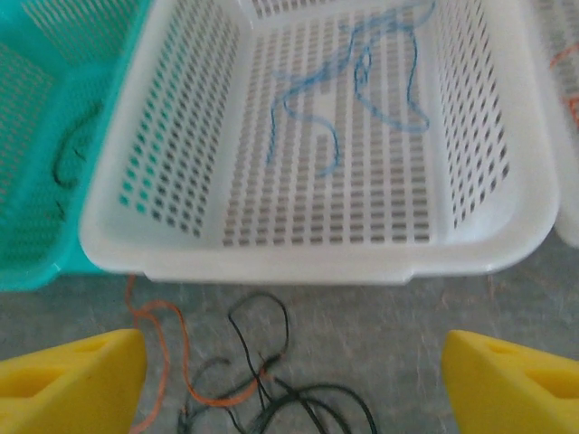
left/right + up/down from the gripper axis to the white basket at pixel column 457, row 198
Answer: 10.9 centimeters to the right, then 2.1 centimeters down
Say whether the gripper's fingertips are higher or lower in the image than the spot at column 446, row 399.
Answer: higher
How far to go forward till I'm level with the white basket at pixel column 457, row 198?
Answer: about 14.8 centimeters
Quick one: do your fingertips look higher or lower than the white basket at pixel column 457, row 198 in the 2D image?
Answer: lower
